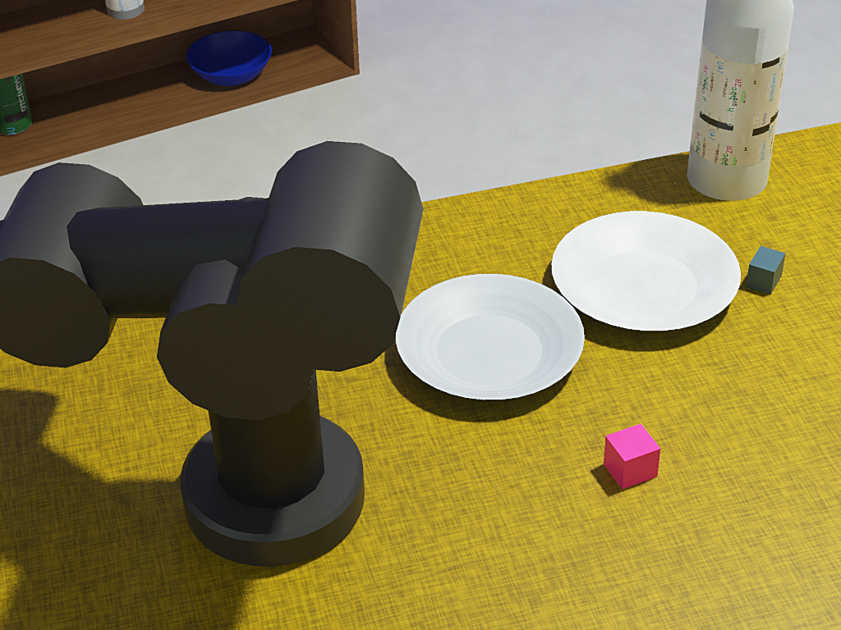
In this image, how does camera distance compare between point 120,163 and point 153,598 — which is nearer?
point 153,598

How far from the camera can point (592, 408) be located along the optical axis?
1.288 m

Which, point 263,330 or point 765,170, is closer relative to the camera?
point 263,330

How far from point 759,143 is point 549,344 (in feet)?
0.968

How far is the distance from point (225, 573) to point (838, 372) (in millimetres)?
528

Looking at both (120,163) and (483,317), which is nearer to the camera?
(483,317)

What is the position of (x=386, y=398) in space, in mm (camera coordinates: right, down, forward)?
(-28, 68, 1301)

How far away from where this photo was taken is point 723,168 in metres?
1.470

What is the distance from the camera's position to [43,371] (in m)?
1.333

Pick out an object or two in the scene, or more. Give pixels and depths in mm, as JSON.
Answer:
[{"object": "plate", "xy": [645, 271], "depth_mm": 1410}]

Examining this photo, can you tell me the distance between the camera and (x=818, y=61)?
2784mm

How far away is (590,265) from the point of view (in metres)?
1.414

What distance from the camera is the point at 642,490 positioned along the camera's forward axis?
1.219m

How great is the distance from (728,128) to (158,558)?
642 mm

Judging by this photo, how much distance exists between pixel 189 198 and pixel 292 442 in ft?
4.733

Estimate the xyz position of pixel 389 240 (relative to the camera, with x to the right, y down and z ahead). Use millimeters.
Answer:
(-20, -47, 1012)

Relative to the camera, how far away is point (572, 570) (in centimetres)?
116.2

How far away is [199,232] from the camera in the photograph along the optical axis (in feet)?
3.494
